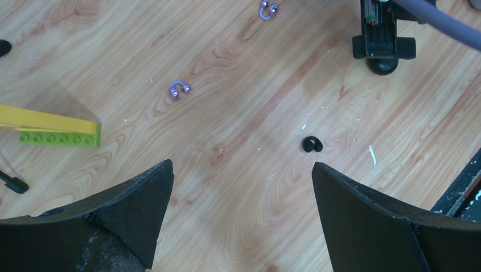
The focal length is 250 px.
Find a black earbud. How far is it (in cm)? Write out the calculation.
Position in the image: (311, 144)
Endpoints: (302, 144), (321, 143)
Size in the image = √((321 − 302)² + (144 − 143)²) = 19 px
Real size ≈ 2.7 cm
Distance from the camera = focal length × real size / size in the image = 250 × 2.7 / 19 = 35.5 cm
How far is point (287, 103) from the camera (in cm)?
34.2
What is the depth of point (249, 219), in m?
0.33
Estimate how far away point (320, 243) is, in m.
0.33
